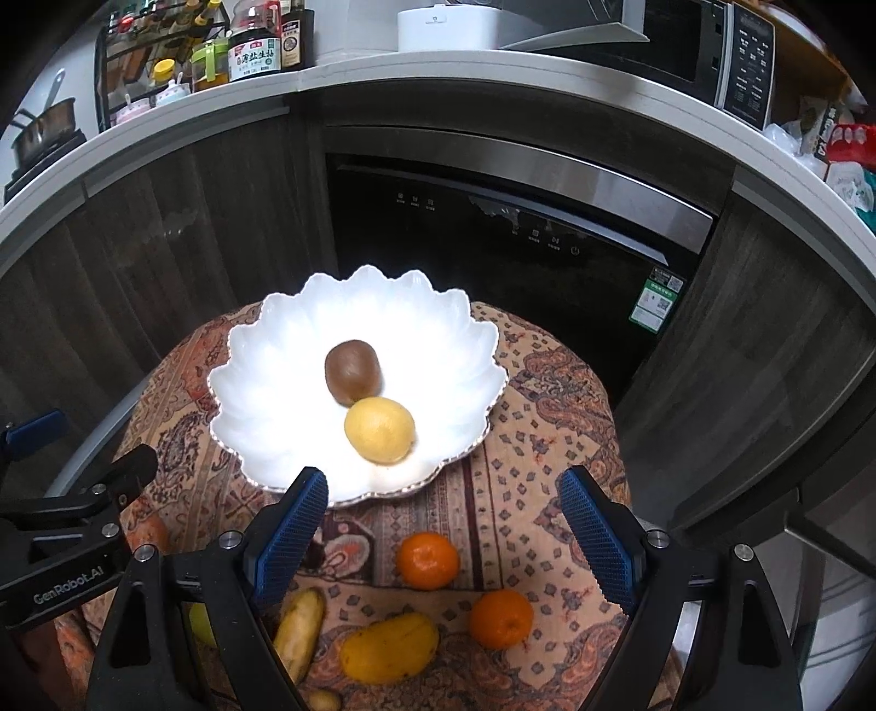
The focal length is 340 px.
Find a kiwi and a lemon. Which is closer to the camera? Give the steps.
Kiwi: at (351, 372), depth ≈ 31.3 cm
Lemon: at (380, 430), depth ≈ 26.7 cm
Depths: 26.7 < 31.3
Closer to the camera: lemon
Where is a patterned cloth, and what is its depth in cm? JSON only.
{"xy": [547, 437], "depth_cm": 32.7}
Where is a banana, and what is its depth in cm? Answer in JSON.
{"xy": [298, 633], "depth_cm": 17.8}
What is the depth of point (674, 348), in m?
0.38
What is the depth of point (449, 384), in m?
0.35
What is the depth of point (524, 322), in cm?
44.6
